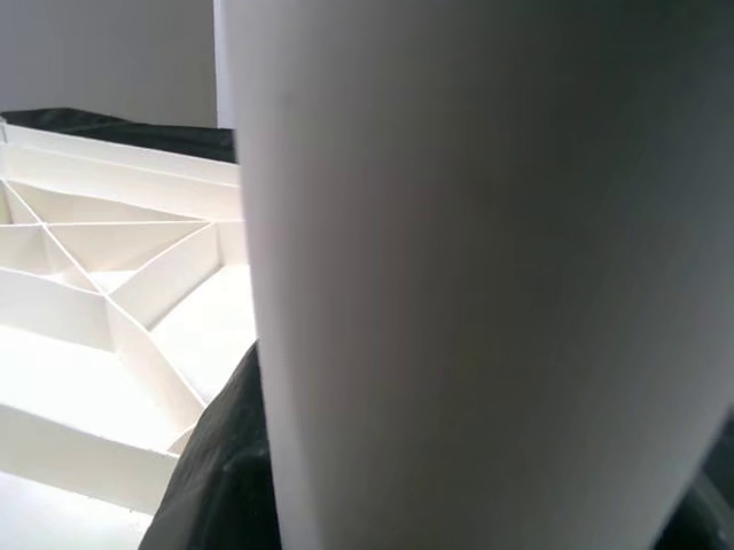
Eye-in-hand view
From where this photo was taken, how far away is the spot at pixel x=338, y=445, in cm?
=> 6.1 cm.
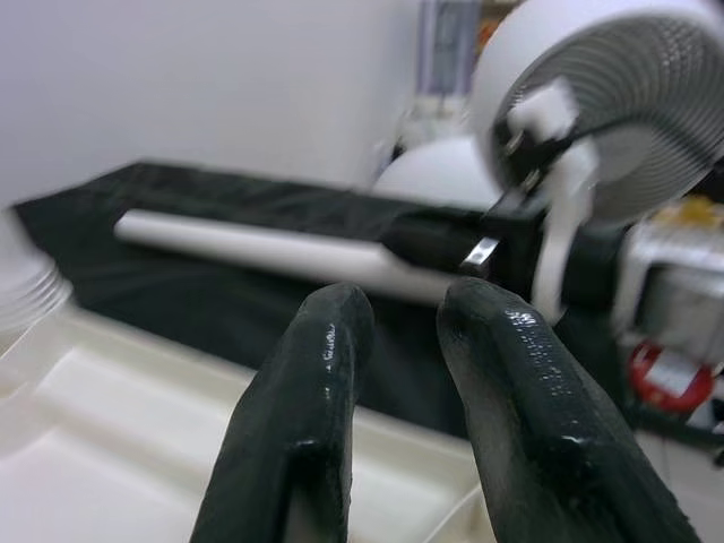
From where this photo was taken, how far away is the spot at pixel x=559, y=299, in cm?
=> 25.5 cm.
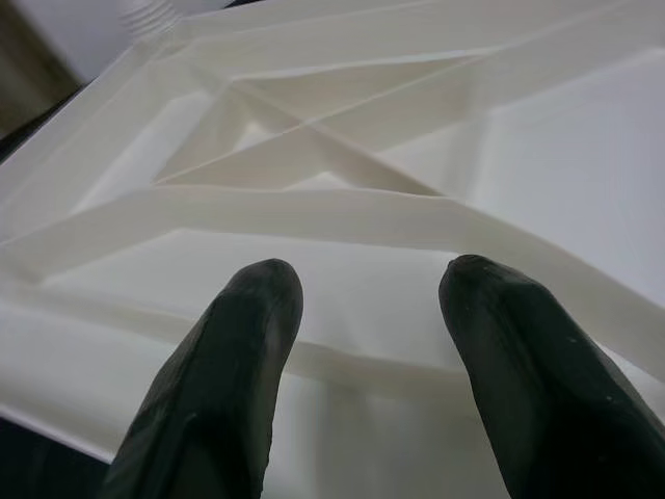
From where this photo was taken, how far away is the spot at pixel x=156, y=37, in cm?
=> 31.4 cm.
